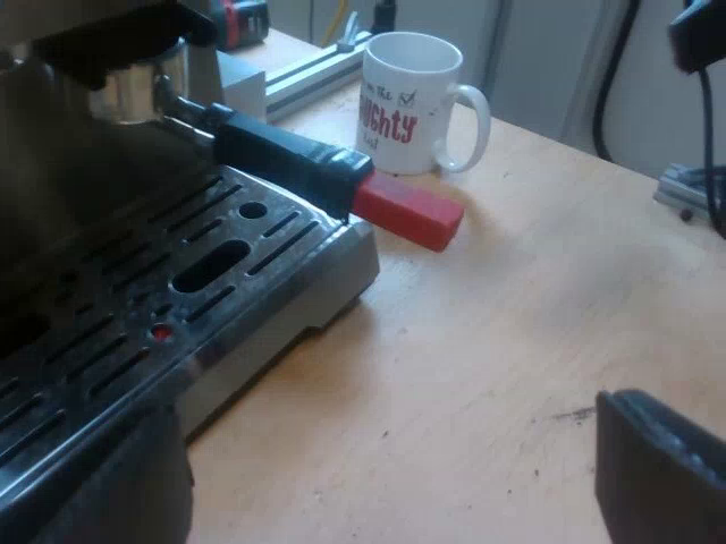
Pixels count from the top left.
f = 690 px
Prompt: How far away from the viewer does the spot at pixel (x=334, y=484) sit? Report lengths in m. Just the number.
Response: 0.360

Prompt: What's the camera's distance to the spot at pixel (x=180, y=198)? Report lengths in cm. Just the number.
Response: 44.0

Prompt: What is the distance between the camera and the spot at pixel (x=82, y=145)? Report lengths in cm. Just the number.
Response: 38.2

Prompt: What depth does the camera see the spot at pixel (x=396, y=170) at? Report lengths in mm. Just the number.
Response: 592

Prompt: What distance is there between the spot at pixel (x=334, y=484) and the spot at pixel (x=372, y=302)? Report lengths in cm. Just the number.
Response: 14.6

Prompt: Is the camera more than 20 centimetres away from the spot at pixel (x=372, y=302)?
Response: Yes.

